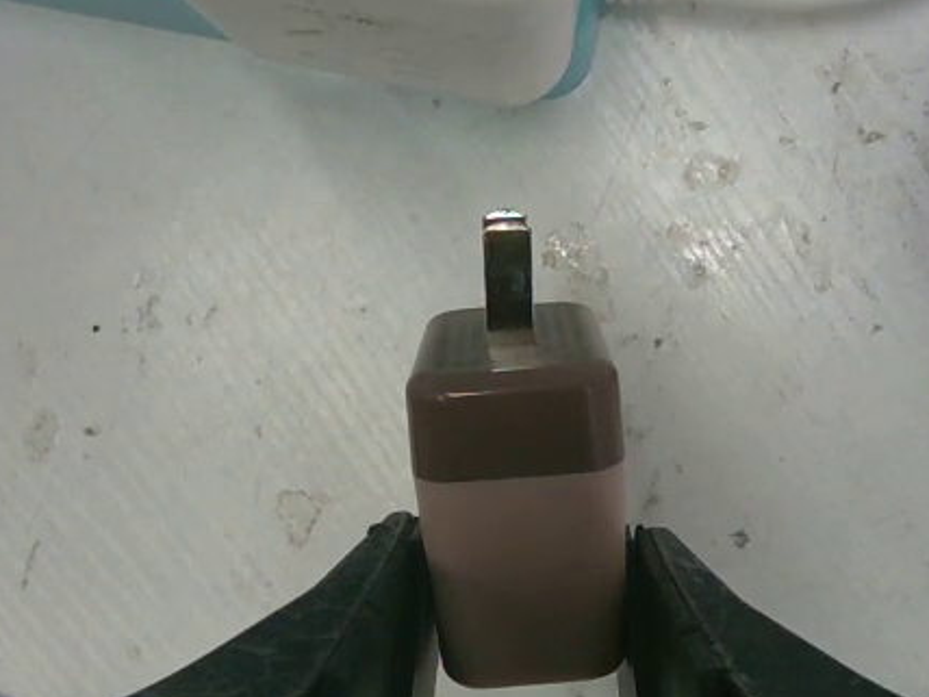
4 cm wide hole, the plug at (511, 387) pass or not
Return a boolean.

True

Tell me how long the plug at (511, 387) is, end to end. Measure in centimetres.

6.3

